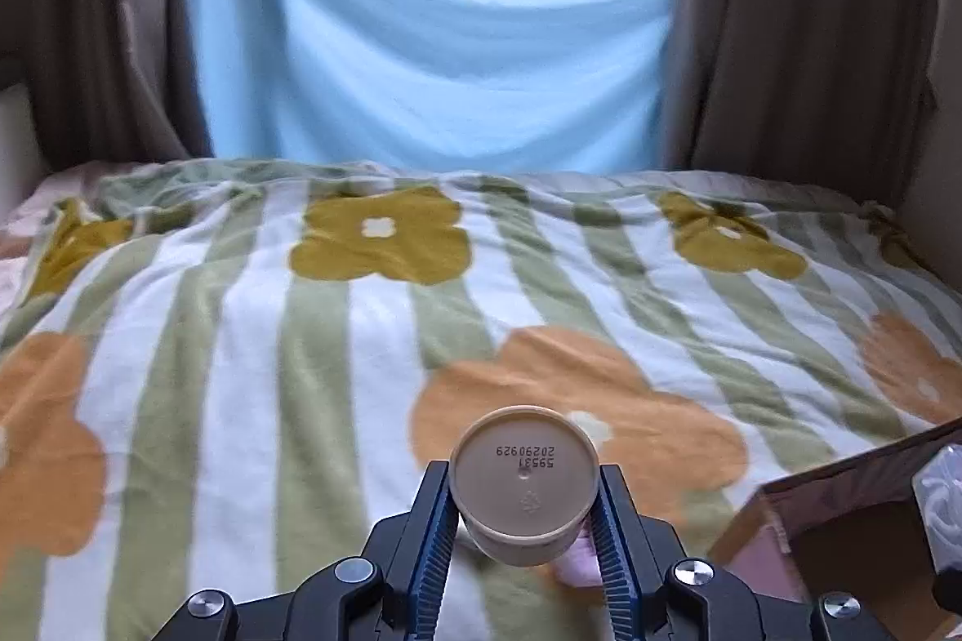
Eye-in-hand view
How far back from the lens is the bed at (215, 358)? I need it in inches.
15.9 in
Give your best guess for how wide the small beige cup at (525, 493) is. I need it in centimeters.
3.4 cm
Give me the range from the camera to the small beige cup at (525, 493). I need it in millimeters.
110 mm
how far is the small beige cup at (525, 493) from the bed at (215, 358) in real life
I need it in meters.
0.411 m
